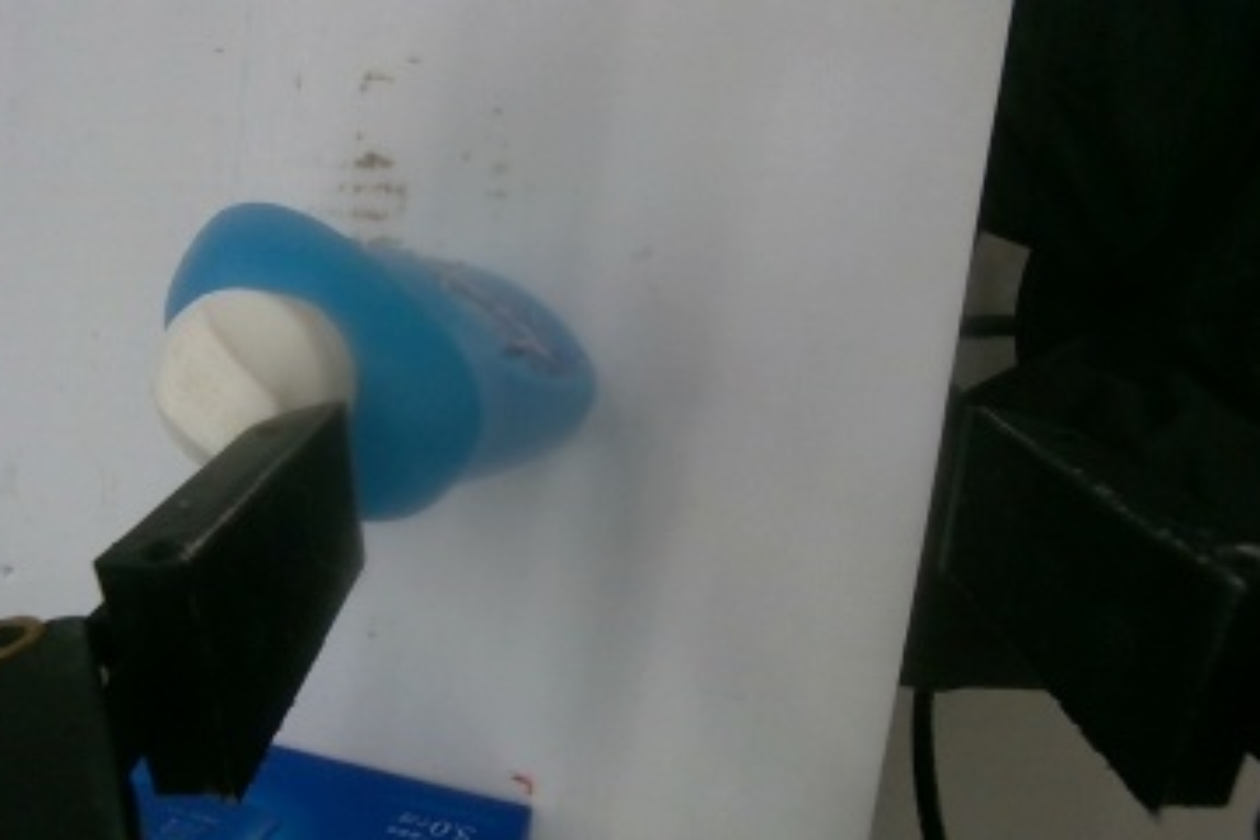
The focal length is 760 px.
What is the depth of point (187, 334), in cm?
12.5
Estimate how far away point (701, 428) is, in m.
0.303
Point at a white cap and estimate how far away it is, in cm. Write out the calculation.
Position in the image: (232, 372)
Edges: (155, 396), (335, 330)
Size in pixels = √((335 − 155)² + (396 − 330)²) = 192 px
True size ≈ 3.1 cm
Distance from the camera = focal length × true size / size in pixels = 760 × 3.1 / 192 = 12.3 cm
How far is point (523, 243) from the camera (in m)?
0.308
